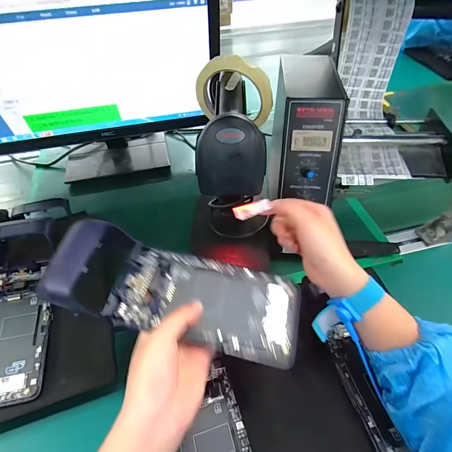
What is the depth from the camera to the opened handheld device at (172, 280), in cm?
26.9
